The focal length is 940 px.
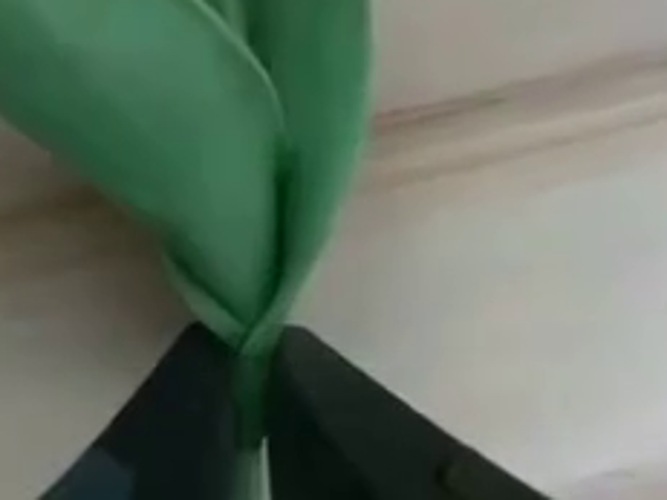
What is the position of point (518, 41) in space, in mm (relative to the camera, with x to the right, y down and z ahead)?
(18, -20, 95)

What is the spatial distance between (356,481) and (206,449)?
0.01m

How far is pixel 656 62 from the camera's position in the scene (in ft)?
0.33

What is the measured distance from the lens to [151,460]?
71 millimetres

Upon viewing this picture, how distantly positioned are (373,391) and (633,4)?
0.05 m

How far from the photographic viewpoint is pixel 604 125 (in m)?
0.10

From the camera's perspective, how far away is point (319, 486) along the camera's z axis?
0.08 meters

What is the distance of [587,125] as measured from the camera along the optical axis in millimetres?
100

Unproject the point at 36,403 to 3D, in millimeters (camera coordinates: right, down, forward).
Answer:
(-31, 16, 94)

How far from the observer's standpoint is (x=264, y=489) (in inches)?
3.89

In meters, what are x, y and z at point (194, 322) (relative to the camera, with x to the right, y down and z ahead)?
(-0.015, 0.008, 0.100)

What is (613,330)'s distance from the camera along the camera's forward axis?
111 mm

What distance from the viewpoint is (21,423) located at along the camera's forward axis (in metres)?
0.09

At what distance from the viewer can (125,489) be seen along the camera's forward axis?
66 mm
